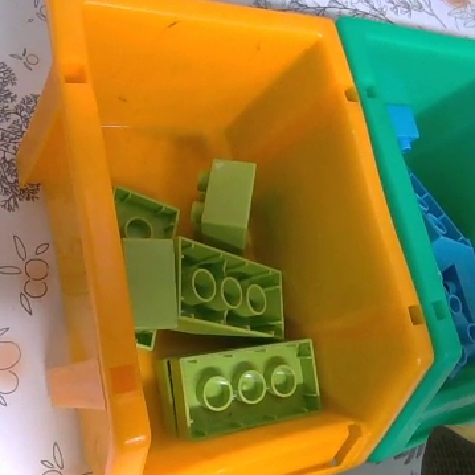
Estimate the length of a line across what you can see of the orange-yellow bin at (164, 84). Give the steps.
True size ≈ 12.8 cm
Opposite edges: (59, 271), (380, 189)
Apparent size = √((380 − 59)² + (271 − 189)²) = 331 px
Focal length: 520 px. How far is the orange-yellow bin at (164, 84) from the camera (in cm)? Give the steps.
Depth = focal length × true size ÷ apparent size = 520 × 12.8 ÷ 331 = 20.1 cm
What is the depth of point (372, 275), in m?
0.191
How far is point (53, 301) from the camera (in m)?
0.212
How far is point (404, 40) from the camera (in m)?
0.222
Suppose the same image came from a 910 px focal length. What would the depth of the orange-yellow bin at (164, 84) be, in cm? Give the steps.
Depth = focal length × true size ÷ apparent size = 910 × 12.8 ÷ 331 = 35.2 cm
